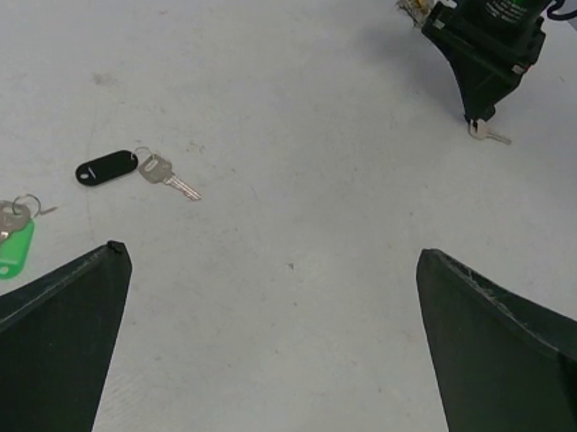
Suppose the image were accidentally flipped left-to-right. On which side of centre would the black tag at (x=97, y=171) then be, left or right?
right
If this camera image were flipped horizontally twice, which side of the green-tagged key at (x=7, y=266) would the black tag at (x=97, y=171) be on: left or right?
right
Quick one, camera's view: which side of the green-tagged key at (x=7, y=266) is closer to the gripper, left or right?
right
